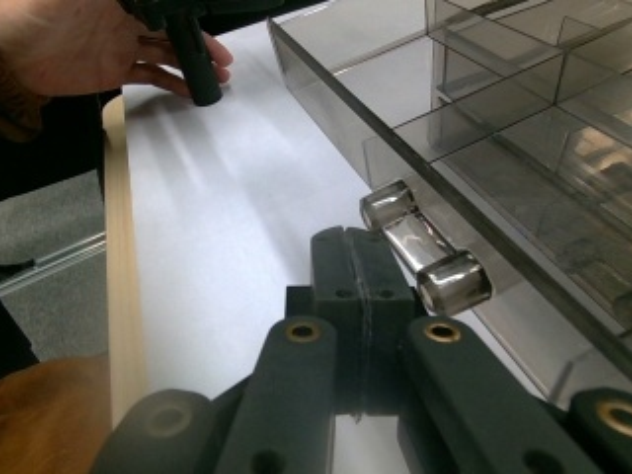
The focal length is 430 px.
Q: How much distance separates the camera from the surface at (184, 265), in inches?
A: 8.5 inches
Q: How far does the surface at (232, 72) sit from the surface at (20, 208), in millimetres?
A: 1555 millimetres
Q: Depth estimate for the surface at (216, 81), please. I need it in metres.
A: 0.327 metres
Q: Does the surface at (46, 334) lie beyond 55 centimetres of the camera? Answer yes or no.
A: yes
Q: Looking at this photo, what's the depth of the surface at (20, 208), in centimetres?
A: 154.2 centimetres
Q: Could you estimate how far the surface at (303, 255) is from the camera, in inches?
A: 8.1 inches
